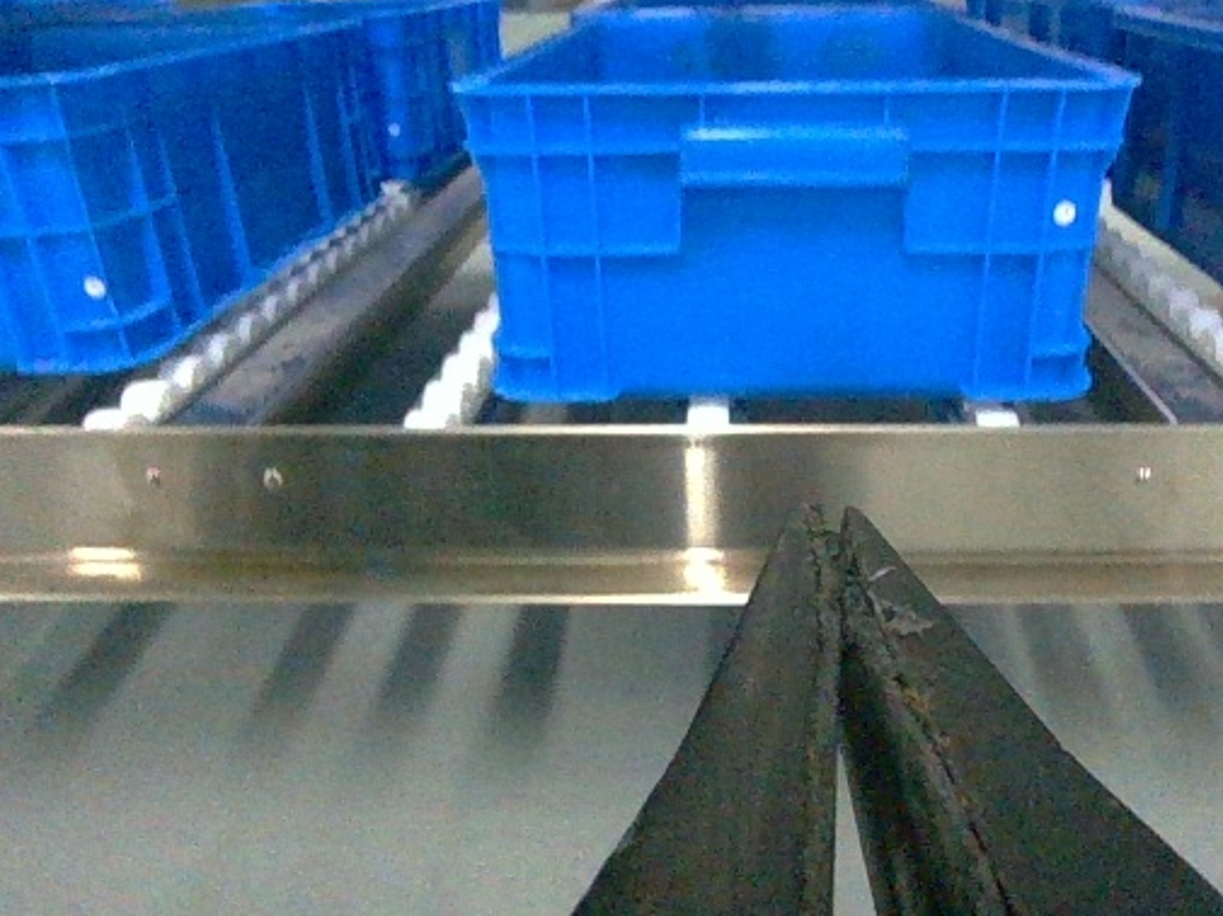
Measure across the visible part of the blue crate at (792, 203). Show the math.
Real size ≈ 29.2 cm
Edges: (491, 205), (1096, 202)
Apparent size = √((1096 − 491)² + (205 − 202)²) = 605 px
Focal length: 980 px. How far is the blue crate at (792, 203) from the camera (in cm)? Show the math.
Depth = focal length × real size ÷ apparent size = 980 × 29.2 ÷ 605 = 47.3 cm
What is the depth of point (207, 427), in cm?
46.4
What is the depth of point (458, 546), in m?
0.48
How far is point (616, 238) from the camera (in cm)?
47.5
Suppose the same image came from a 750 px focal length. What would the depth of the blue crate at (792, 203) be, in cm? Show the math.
Depth = focal length × real size ÷ apparent size = 750 × 29.2 ÷ 605 = 36.2 cm
